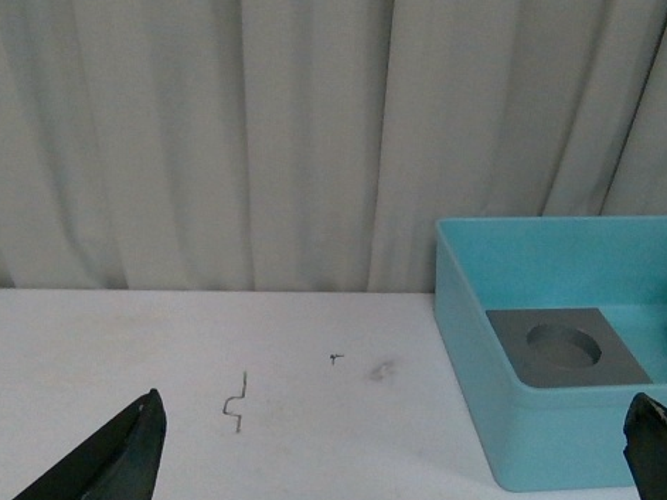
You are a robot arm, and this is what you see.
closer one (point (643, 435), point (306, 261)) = point (643, 435)
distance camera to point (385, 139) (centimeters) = 49.9
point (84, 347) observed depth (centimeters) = 51.6
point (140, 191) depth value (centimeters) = 52.6
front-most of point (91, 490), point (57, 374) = point (91, 490)
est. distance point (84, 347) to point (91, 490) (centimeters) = 48.9
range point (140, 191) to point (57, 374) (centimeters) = 17.8
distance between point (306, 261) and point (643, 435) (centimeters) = 49.7
